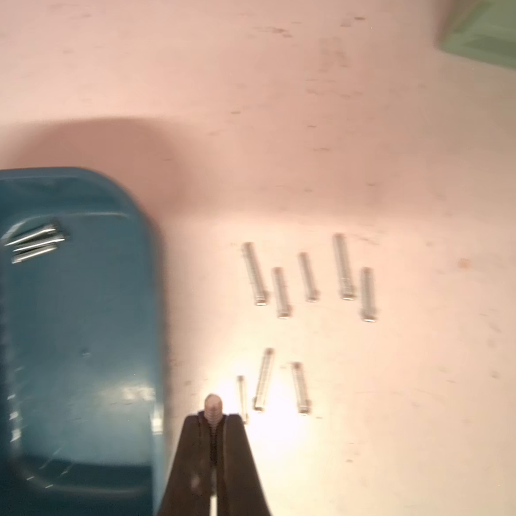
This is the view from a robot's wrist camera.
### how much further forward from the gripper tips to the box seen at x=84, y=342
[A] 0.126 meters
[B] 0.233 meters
A

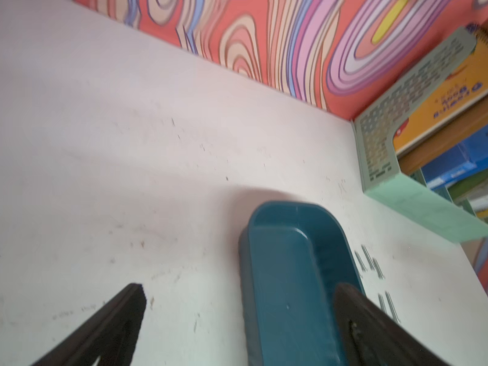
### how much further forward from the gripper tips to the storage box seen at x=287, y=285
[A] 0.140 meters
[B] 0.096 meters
A

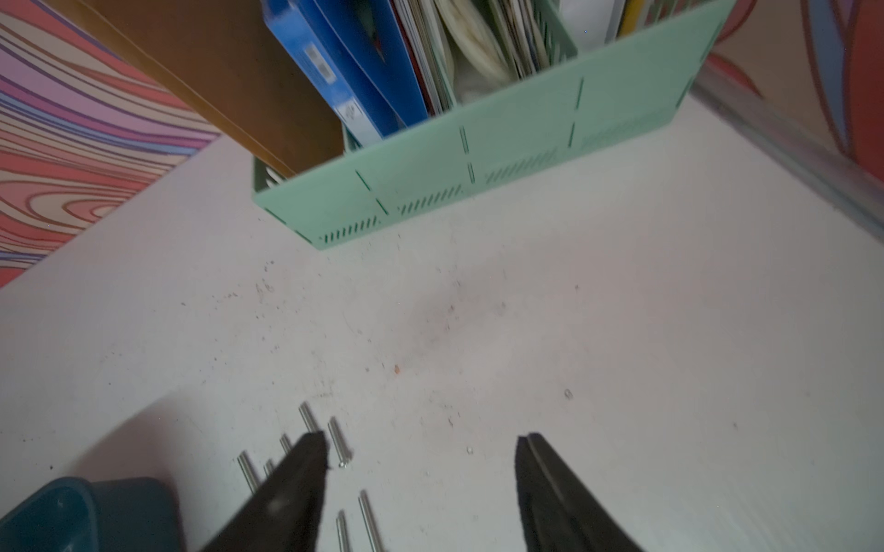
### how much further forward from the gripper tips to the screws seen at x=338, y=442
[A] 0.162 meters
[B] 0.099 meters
B

